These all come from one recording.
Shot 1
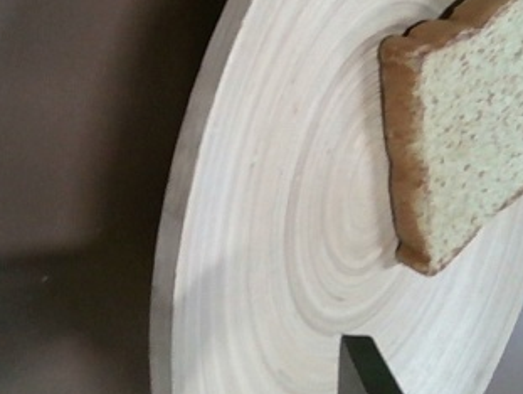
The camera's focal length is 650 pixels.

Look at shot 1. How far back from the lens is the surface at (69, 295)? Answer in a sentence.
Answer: From the lens, the surface at (69, 295) is about 0.189 m away.
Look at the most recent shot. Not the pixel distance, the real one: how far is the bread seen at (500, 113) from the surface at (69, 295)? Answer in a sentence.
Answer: The bread seen at (500, 113) and the surface at (69, 295) sit about 0.213 m from each other.
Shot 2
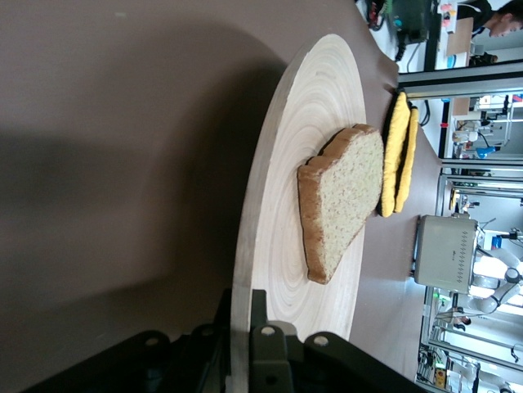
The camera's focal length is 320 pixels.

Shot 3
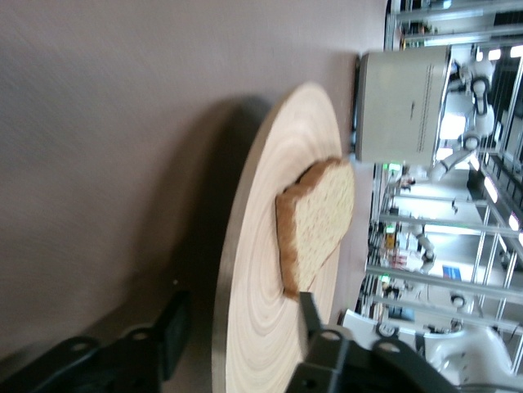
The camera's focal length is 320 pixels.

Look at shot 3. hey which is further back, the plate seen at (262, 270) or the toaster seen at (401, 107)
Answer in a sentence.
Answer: Of the plate seen at (262, 270) and the toaster seen at (401, 107), the one sitting further away is the toaster.
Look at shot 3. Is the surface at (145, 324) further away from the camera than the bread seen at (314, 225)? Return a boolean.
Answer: False
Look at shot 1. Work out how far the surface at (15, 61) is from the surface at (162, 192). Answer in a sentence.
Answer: The distance from the surface at (15, 61) to the surface at (162, 192) is 0.070 m.
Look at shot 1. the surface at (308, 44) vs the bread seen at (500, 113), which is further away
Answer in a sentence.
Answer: Out of the surface at (308, 44) and the bread seen at (500, 113), the one further from the camera is the bread seen at (500, 113).
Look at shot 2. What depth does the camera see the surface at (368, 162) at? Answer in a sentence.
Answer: The camera is separated from the surface at (368, 162) by 0.305 m.
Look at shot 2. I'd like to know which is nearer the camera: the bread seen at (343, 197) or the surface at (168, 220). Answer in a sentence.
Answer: Between the bread seen at (343, 197) and the surface at (168, 220), the one that comes first in depth is the surface at (168, 220).
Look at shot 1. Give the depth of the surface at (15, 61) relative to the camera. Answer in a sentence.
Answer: The surface at (15, 61) lies at roughly 0.154 m from the camera.
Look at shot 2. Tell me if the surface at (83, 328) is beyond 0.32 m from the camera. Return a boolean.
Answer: False
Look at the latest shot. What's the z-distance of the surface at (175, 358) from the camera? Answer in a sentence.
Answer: From where the picture was taken, the surface at (175, 358) is about 0.135 m away.
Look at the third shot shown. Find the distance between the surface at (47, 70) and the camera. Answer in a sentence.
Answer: The distance from the camera to the surface at (47, 70) comes out to 0.105 m.
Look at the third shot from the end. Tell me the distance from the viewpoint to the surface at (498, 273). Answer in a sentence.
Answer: The distance from the camera to the surface at (498, 273) is 0.382 m.
